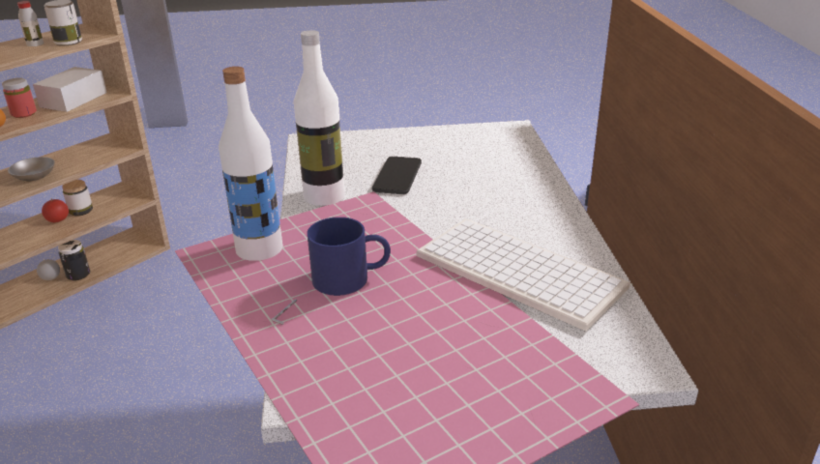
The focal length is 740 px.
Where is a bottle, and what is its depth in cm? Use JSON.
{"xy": [248, 175], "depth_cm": 110.0}
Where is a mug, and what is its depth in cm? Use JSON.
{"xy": [341, 260], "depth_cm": 106.1}
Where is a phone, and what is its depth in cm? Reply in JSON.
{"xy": [396, 175], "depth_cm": 140.7}
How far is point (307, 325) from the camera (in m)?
1.033
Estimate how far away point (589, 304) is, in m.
1.033
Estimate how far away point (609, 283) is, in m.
1.076
